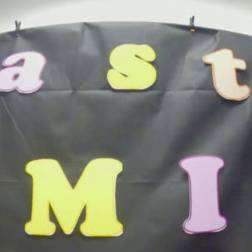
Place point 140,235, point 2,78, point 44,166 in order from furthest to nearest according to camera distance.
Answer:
1. point 2,78
2. point 44,166
3. point 140,235

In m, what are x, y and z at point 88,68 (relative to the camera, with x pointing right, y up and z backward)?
(-0.155, 0.277, -0.999)

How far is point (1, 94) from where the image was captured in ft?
3.173

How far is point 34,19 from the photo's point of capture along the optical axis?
110.6cm

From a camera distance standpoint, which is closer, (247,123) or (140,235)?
(140,235)

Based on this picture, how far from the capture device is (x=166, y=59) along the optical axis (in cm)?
102.3

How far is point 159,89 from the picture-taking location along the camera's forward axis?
3.180 ft

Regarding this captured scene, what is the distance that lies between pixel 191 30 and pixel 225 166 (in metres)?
0.735

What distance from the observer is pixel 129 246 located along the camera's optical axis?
2.433 feet

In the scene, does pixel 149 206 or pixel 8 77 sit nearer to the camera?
pixel 149 206

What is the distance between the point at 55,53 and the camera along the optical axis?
40.41 inches

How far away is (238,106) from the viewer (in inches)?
36.59

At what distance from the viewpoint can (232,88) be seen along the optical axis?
94.4 centimetres

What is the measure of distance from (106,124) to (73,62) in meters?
0.352

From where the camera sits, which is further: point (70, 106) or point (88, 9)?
point (88, 9)

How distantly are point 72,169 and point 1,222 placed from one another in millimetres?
353

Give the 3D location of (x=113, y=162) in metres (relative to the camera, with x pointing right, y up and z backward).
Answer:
(-0.044, -0.146, -0.871)

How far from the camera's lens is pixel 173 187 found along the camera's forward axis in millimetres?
820

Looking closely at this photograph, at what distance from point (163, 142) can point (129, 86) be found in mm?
287

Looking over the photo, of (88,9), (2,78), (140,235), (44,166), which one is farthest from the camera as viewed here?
(88,9)

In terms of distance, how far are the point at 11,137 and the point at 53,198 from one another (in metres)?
0.322

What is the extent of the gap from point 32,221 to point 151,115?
620 mm

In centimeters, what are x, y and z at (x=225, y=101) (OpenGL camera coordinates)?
(38.5, 12.9, -93.8)
